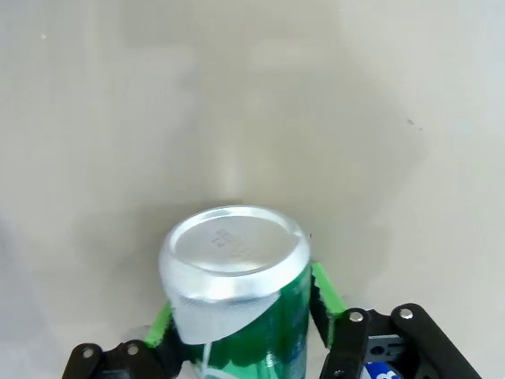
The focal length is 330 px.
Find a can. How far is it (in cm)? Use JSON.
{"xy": [235, 262], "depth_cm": 10.4}
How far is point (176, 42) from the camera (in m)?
0.105
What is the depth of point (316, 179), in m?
0.135
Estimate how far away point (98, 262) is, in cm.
13.5
